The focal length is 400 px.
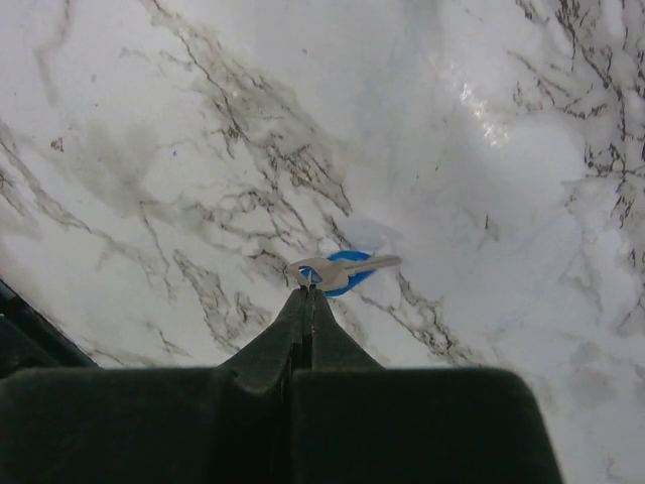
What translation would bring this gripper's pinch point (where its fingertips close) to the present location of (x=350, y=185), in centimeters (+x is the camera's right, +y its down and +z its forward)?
(1.8, -4.7, 3.8)

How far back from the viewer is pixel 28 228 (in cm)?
22.7

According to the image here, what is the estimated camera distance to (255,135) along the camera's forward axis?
184 millimetres

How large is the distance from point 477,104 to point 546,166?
4.1 centimetres

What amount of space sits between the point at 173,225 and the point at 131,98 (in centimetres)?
6.5

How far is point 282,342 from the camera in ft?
0.31

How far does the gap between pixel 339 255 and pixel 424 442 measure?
0.17 m

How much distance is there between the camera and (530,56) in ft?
0.51

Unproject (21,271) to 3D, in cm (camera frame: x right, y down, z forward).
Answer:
(-18.8, 1.7, 24.2)

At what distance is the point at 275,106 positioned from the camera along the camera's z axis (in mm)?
177

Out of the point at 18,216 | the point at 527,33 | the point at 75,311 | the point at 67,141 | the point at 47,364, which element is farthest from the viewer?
the point at 47,364

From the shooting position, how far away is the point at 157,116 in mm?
187

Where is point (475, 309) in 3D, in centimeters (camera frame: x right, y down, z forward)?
(7.8, 3.4, 20.5)

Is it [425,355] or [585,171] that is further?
[425,355]

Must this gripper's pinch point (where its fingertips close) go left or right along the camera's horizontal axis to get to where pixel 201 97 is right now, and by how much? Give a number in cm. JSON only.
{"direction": "left", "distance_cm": 5.1}

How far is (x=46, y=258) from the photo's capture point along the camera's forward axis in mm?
235

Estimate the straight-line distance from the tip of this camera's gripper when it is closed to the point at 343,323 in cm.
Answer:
7.8

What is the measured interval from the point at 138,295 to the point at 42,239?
0.06 m

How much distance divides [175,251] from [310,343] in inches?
5.89

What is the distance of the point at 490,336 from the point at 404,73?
140mm

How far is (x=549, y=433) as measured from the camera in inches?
9.12

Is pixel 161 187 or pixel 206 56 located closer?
pixel 206 56

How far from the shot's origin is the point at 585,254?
184mm

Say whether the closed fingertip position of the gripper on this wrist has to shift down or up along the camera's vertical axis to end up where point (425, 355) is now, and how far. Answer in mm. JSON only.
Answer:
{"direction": "down", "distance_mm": 43}

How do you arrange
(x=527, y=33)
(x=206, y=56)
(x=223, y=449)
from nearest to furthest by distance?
(x=223, y=449) → (x=527, y=33) → (x=206, y=56)

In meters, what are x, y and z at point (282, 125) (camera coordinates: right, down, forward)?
(-0.019, -0.054, 0.180)

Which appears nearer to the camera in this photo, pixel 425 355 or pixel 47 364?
pixel 425 355
